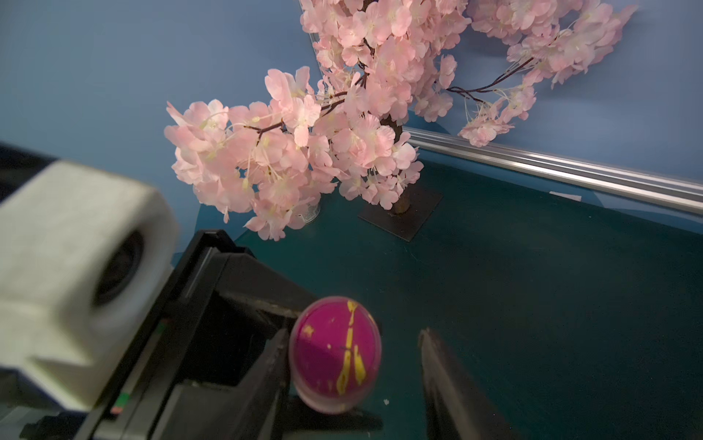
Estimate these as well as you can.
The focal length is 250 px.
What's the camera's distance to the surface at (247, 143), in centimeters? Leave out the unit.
21.1
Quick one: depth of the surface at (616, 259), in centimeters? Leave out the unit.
38.3
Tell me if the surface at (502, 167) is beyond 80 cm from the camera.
nope
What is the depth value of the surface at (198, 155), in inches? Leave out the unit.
7.6
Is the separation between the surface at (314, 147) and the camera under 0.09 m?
nope
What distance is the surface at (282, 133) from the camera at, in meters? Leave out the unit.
0.226
